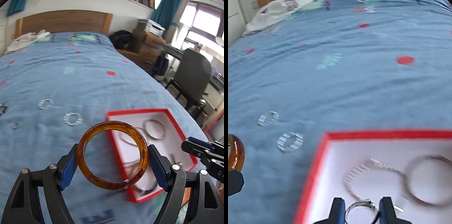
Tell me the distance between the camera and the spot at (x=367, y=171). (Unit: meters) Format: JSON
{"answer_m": 0.258}
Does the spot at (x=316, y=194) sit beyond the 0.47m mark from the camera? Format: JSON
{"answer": false}
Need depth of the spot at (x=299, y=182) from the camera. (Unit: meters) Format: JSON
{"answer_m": 0.265}
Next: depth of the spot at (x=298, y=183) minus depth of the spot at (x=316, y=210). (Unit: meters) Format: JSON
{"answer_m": 0.037}
